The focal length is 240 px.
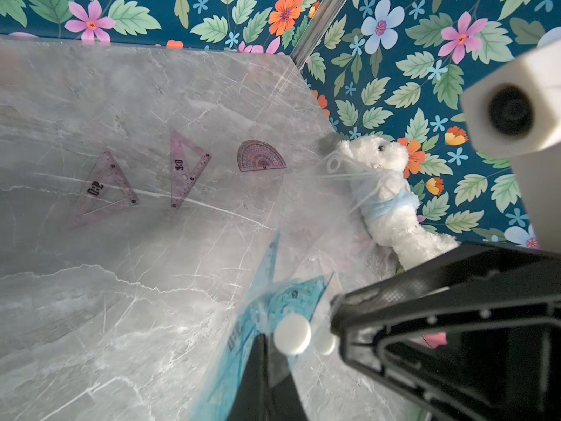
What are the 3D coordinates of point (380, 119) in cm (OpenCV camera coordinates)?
(23.8, -20.5, 57.5)

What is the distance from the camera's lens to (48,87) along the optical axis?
0.277 meters

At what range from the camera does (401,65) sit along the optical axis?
50.9cm

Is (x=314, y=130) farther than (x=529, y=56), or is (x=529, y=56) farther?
(x=314, y=130)

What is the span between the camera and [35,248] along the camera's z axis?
0.711 feet

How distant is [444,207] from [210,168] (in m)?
0.517

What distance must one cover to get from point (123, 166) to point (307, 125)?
1.240 feet

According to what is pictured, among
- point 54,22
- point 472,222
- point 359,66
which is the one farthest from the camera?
point 359,66

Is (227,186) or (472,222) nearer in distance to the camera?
(227,186)

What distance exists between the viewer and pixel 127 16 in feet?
1.156

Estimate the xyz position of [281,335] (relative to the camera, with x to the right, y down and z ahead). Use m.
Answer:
(0.000, 0.042, 0.083)

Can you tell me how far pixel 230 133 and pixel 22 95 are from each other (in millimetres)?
256

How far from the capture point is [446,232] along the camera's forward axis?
1.842 ft

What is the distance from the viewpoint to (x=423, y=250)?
0.401 meters

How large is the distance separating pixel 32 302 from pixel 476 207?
0.708 meters

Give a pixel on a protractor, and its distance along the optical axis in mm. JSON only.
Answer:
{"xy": [260, 157], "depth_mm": 420}

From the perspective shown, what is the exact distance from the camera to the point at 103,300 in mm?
230

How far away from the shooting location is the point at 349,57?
0.573m
